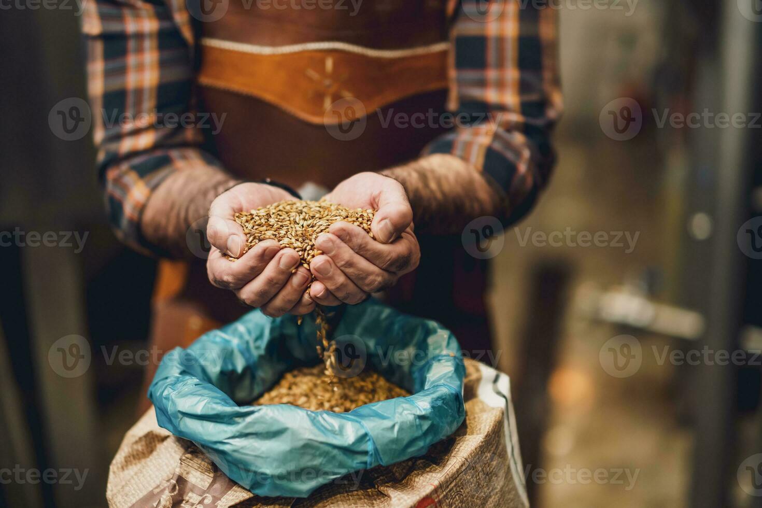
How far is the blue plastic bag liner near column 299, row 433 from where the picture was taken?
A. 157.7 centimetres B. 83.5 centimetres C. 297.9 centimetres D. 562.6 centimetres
B. 83.5 centimetres
